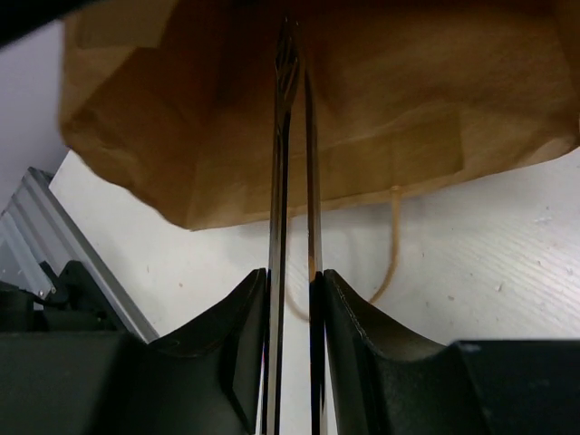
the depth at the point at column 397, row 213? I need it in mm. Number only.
257
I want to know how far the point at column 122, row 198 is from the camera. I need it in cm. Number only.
40.9
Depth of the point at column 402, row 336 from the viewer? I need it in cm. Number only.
8.2
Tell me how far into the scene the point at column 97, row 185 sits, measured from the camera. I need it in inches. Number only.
17.2
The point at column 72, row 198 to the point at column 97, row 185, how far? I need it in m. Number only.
0.051
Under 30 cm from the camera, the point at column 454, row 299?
Yep
